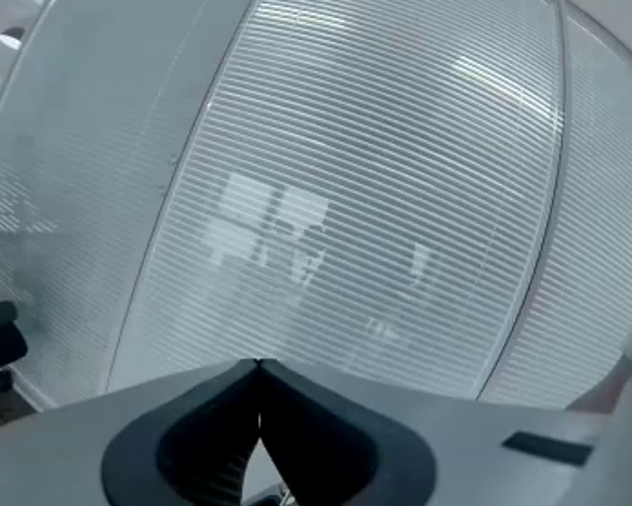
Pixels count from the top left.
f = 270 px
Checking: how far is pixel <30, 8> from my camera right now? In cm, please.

around 72.8cm

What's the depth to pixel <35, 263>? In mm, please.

around 713mm

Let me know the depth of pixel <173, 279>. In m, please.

around 0.734m

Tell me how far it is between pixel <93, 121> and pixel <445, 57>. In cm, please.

around 119.7cm

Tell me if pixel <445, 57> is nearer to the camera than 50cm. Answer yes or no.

no

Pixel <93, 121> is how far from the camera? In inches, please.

around 27.0in

